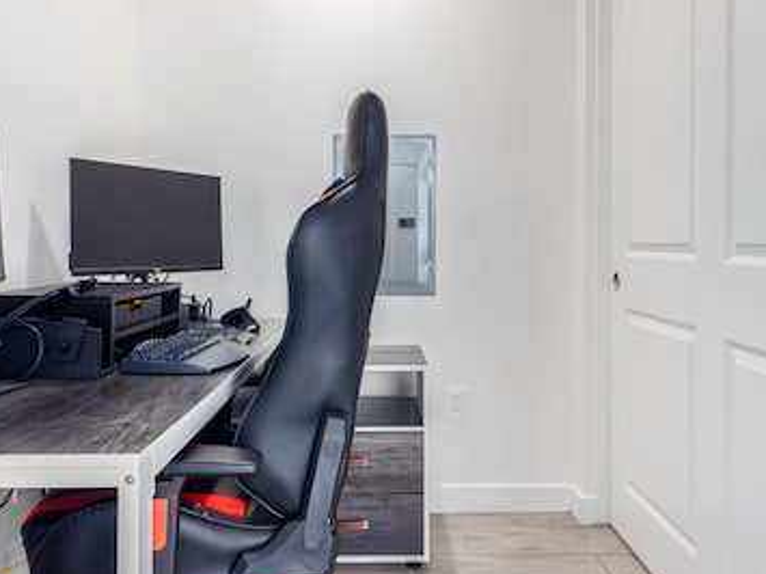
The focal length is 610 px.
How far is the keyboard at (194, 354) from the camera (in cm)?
139.6
